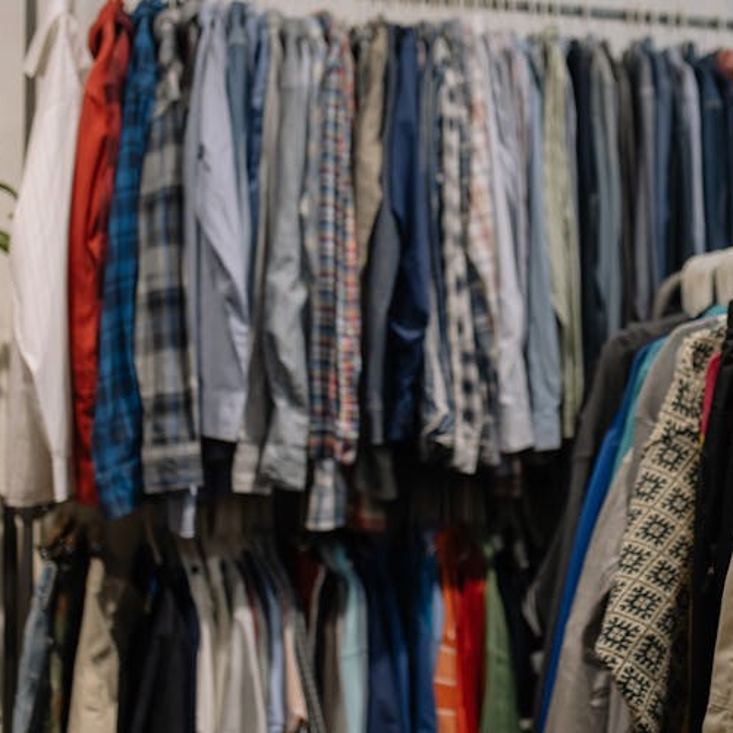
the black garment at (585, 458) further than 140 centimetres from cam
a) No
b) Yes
b
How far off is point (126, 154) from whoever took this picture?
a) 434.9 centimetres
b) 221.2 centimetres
b
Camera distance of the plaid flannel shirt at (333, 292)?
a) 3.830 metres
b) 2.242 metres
b
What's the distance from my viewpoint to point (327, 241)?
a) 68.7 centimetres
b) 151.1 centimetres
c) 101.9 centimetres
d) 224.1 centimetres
d
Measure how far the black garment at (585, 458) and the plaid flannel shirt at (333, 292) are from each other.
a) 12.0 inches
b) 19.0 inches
b
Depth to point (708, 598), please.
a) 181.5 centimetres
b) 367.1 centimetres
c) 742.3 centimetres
a
